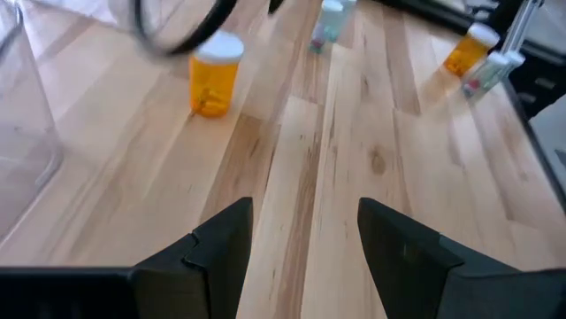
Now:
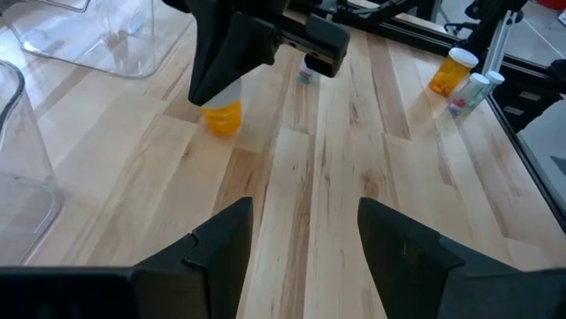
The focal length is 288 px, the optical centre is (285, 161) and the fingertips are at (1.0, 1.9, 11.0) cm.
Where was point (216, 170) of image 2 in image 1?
[221, 135]
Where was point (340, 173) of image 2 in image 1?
[347, 145]
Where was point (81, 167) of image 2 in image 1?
[83, 122]
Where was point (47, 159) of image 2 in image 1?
[48, 110]
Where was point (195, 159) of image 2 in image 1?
[200, 122]
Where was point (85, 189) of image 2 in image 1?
[87, 144]
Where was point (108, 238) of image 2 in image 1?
[110, 195]
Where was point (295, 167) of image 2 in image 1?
[303, 137]
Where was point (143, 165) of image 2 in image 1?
[147, 123]
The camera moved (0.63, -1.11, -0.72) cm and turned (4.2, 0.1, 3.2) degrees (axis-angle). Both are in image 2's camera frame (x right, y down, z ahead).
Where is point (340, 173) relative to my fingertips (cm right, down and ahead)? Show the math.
Match in image 1: (347, 145)
Lens distortion: small
With the camera's turn undone = (347, 145) rotated by (-4.2, -0.1, -3.2) degrees = (346, 163)
Shift in y = 163 - 173 = -10 px
Pixels from centre = 163 - 161 = 2 px
Depth = (focal length × move down - pixels from centre × move ahead) / shift = (288 × (-1.11) - 2 × (-0.72)) / (-10) = (-319.68 - (-1.44)) / (-10) = -318.24 / (-10) = 31.8 cm
Right of the camera = (x - centre x) × depth / focal length = (340 - 285) × 31.8 / 288 = 6.1 cm
Down from the camera = (y - centre y) × depth / focal length = (173 - 161) × 31.8 / 288 = 1.3 cm
Offset = (right, down, depth) - fingertips = (6.1, 1.3, 31.8) - (1.0, 1.9, 11.0) = (5.1, -0.6, 20.8) cm
If I closed now, would that point be between the fingertips? no
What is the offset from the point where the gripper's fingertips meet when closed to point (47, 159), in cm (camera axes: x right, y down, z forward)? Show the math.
Match in image 1: (48, 110)
Lens distortion: small, but the point shifts too little to triangulate reliably
Depth by eye ≈ 24.7 cm
Right of the camera ≈ -20.7 cm
Down from the camera ≈ -0.2 cm
Offset = (right, down, depth) - fingertips = (-20.7, -0.2, 24.7) - (1.0, 1.9, 11.0) = (-21.7, -2.1, 13.7) cm
If I closed now, would that point be between the fingertips? no
